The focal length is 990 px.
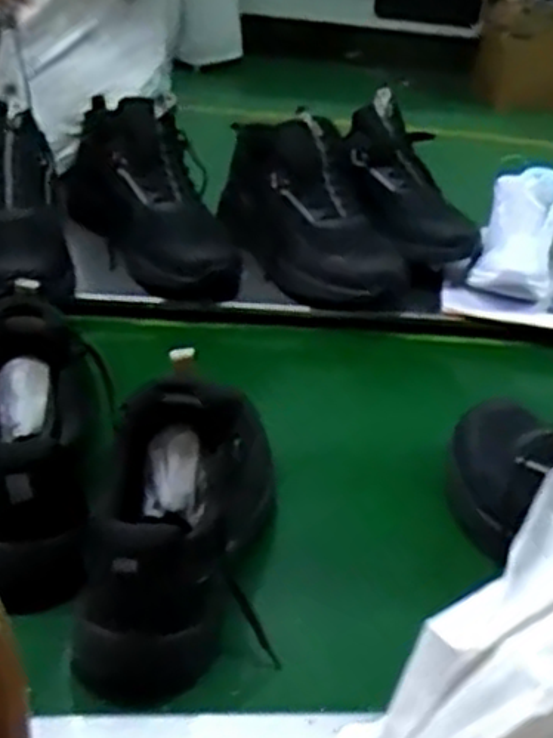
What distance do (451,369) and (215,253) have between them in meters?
0.286

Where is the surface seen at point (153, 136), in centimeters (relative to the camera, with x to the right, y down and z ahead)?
(-13.0, -24.7, 108.3)

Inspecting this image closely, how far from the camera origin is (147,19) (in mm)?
1171

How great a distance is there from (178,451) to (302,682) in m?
0.186

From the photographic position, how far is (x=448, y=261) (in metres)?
1.155

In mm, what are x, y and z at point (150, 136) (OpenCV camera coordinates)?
(-135, -249, 1091)

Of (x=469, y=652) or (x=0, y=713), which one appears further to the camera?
(x=0, y=713)

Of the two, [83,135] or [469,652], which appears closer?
[469,652]

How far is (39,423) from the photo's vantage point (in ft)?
2.590

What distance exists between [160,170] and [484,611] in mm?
877

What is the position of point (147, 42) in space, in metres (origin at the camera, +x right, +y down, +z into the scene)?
(-0.151, -0.384, 1.199)

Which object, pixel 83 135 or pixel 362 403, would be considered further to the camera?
pixel 83 135

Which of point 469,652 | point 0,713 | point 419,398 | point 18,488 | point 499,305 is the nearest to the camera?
point 469,652

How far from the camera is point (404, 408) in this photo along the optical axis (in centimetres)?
103.8

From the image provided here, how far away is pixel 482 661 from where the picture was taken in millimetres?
257

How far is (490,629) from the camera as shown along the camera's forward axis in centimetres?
26.4

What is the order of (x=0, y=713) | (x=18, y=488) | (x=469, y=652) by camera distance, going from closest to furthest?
(x=469, y=652) < (x=0, y=713) < (x=18, y=488)

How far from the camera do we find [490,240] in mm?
1155

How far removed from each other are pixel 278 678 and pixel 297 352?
480mm

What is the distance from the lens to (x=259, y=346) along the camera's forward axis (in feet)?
3.619

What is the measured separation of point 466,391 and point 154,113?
0.444 metres

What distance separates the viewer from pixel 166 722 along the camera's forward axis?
0.628 meters

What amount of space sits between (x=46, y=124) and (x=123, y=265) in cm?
19.1
